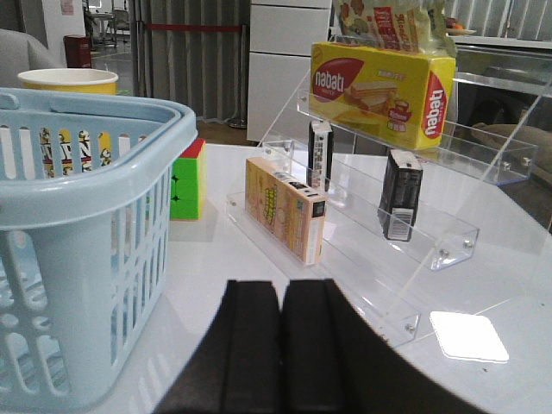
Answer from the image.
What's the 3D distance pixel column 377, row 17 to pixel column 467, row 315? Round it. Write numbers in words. thirteen inches
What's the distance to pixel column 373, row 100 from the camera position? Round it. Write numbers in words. nineteen inches
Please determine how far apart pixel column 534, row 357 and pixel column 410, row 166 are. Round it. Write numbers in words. eight inches
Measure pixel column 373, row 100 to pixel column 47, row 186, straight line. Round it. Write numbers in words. fourteen inches
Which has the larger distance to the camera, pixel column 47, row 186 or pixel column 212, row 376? pixel column 47, row 186
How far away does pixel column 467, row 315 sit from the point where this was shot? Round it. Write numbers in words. seventeen inches
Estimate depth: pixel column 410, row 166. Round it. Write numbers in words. fifteen inches
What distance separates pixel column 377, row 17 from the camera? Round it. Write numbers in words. nineteen inches
